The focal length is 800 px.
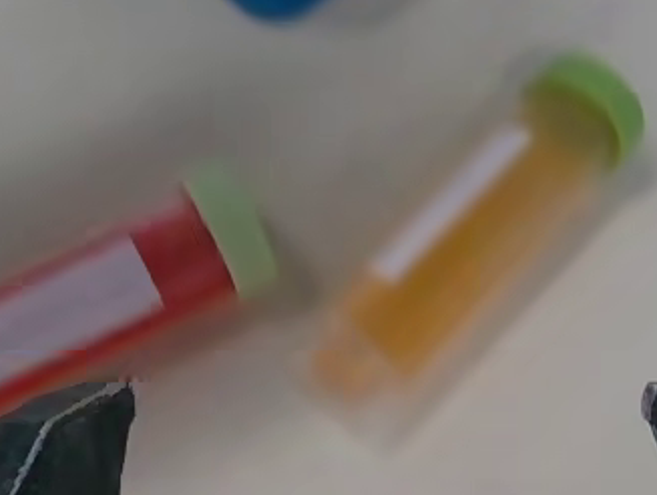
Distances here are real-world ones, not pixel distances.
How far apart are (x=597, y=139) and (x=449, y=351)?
0.077m

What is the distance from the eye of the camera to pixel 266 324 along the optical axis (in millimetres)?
215

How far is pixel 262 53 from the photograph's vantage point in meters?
0.251

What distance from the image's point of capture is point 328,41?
25.6cm

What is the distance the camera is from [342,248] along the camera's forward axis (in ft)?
0.742

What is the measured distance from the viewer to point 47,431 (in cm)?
7.4

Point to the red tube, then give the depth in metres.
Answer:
[43, 331], 0.189 metres

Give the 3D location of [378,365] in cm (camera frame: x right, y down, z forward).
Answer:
(1.4, 3.2, 21.3)

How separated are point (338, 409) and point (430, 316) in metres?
0.035

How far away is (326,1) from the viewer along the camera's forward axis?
0.861 ft

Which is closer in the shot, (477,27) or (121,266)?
(121,266)

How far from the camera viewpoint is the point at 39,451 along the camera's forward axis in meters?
0.071

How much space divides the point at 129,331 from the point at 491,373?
0.321 feet

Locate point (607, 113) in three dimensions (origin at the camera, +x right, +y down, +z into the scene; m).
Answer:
(0.080, -0.038, 0.231)

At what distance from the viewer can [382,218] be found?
9.12 inches

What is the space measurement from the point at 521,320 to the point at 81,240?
12.5 centimetres
